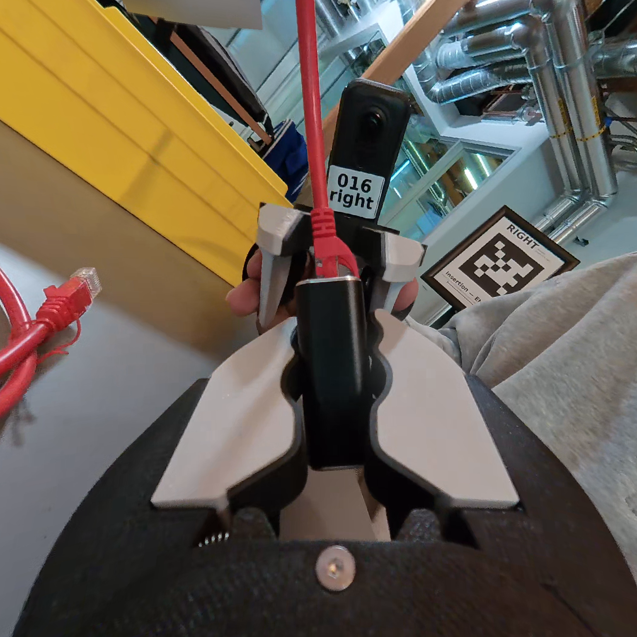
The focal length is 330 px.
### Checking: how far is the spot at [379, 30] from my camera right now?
The spot at [379, 30] lies at roughly 3.61m from the camera.

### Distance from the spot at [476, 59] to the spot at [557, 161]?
The 3D distance between the spot at [557, 161] and the spot at [476, 59] comes to 1.11m.

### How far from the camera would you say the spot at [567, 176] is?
The spot at [567, 176] appears at a camera distance of 2.71m.

